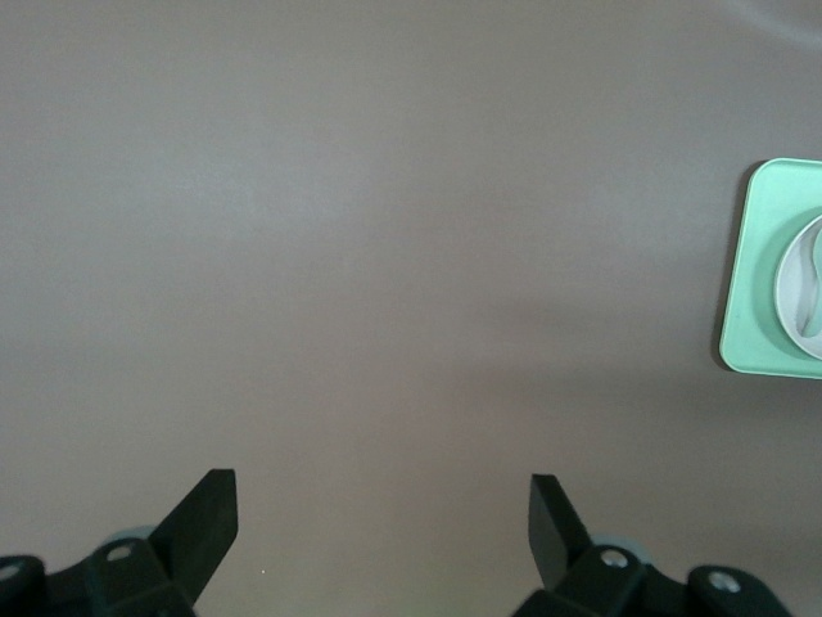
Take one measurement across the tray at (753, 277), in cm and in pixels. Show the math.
Real span ~ 26.6 cm
Opposite edges: (770, 161), (770, 374)
Span in pixels = 374 - 161 = 213 px
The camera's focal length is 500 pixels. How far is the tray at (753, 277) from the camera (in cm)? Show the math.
Distance from the camera = focal length * real span / span in pixels = 500 * 26.6 / 213 = 62.4 cm
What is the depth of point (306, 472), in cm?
64.7
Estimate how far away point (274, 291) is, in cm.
61.8
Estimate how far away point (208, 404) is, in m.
0.635
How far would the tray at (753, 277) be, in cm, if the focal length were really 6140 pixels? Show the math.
Distance from the camera = focal length * real span / span in pixels = 6140 * 26.6 / 213 = 766.8 cm
